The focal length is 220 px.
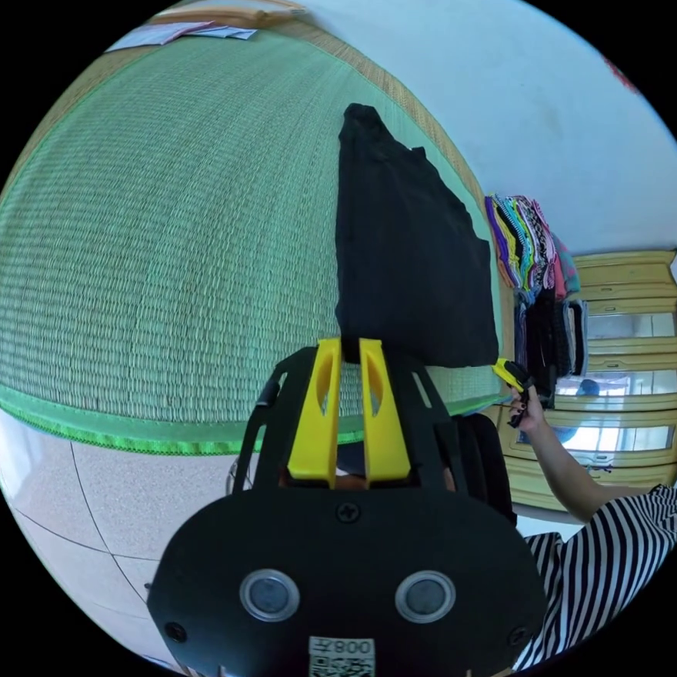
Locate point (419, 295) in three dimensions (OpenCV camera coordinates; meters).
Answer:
(0.123, -0.066, 0.311)

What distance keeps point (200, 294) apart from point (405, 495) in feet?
0.63

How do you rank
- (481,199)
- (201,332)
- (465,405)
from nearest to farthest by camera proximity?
(201,332), (465,405), (481,199)

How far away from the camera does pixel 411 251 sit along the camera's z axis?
0.31 metres

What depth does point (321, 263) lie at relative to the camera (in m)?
0.24

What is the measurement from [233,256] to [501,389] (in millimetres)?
1046

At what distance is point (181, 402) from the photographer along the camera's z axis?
0.14m

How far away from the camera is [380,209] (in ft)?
0.92

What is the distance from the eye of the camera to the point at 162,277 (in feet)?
0.45

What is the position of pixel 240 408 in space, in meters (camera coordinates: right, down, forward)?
(-0.085, 0.059, 0.169)

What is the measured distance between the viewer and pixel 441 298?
13.82 inches

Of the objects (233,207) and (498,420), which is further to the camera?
(498,420)

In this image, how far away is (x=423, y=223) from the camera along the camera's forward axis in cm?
34.2

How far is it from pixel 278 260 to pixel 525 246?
3.795 feet

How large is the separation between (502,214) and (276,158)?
3.860 feet

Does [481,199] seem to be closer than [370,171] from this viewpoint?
No

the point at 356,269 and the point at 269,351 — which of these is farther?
the point at 356,269

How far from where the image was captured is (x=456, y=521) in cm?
3.9

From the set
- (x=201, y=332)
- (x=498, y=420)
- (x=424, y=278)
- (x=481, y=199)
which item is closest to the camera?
(x=201, y=332)

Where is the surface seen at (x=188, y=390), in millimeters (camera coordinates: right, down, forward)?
(-119, 40, 144)

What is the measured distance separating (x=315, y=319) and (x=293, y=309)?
1.01 inches

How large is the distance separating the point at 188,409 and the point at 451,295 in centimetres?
42.8

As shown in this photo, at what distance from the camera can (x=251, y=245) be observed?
0.19 m
